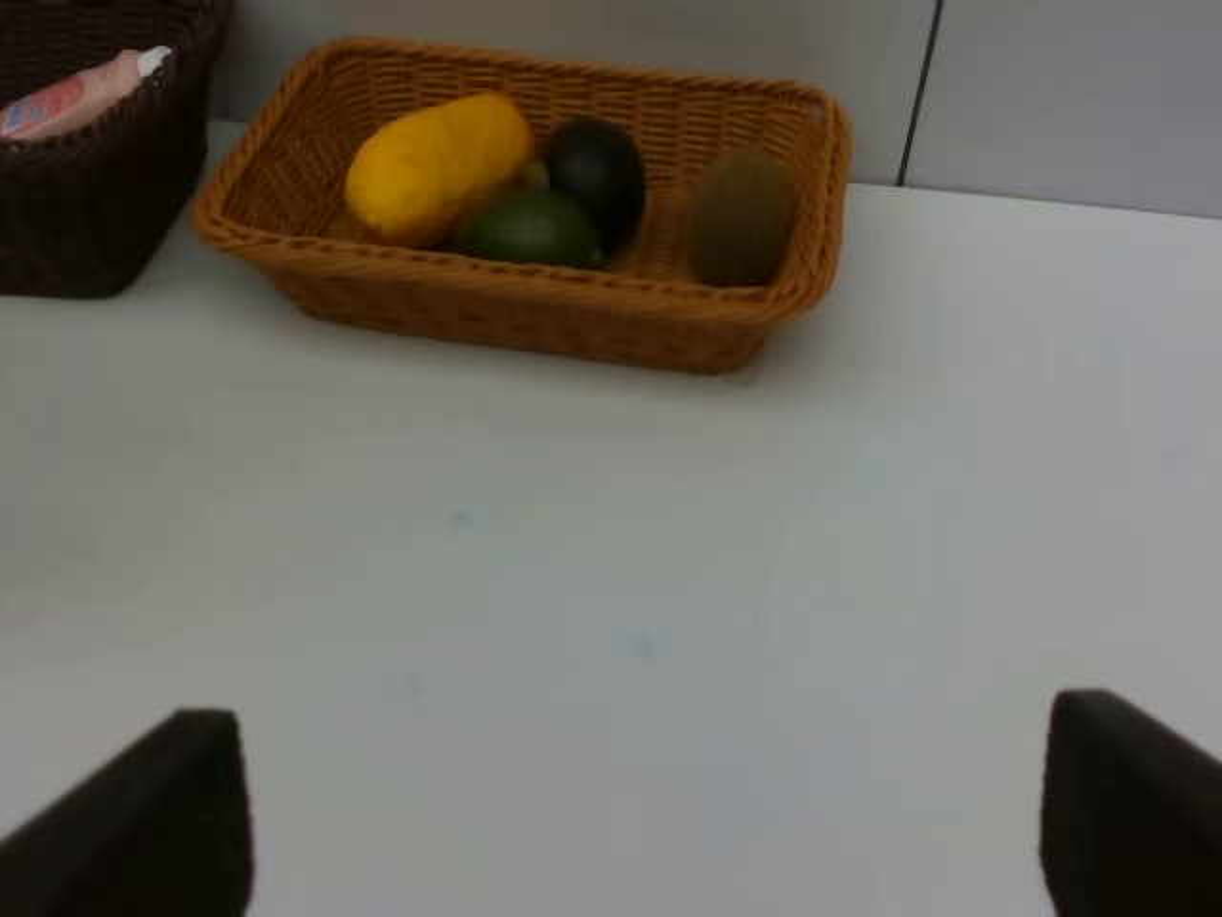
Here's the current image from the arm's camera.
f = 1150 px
**Question:** Say the depth of the orange basket at pixel x=518, y=316. I need it in cm. Roughly is fine.
**Answer:** 53

**Question:** Camera-to-dark basket at pixel x=96, y=209 range? I need it in cm. Roughly is fine.
**Answer:** 55

**Question:** length the orange basket at pixel x=518, y=316 please
I need it in cm. Roughly is fine.
**Answer:** 30

